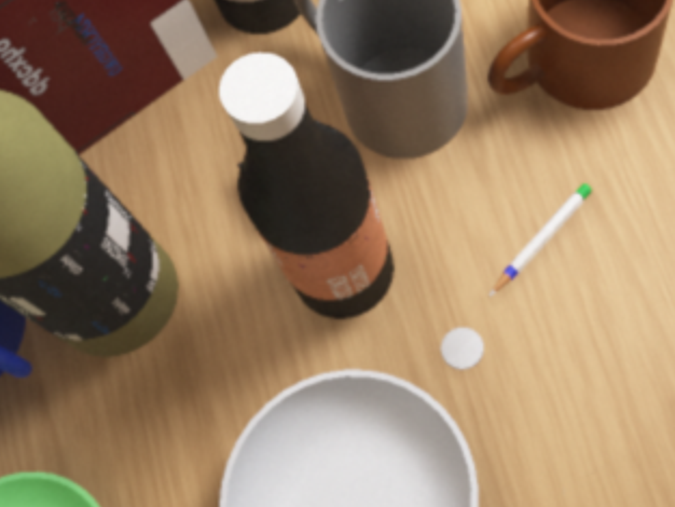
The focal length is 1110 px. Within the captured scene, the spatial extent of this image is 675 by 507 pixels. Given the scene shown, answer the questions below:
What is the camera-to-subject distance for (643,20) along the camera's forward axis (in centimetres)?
67.1

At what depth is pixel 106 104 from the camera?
0.677 meters

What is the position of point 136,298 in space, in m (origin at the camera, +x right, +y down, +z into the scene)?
(-0.106, 0.024, 0.607)

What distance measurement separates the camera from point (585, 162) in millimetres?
651

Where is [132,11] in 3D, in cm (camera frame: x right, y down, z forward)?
(-11.2, -13.4, 62.5)

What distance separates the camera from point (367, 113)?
619 mm

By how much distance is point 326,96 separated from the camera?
691 millimetres

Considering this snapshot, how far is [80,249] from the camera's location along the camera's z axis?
0.531 meters

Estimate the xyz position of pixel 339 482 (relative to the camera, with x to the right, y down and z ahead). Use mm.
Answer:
(2, 124, 609)

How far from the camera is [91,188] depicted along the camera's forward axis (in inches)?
20.94

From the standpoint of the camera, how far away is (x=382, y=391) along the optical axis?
600 mm

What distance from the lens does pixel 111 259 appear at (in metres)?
0.562
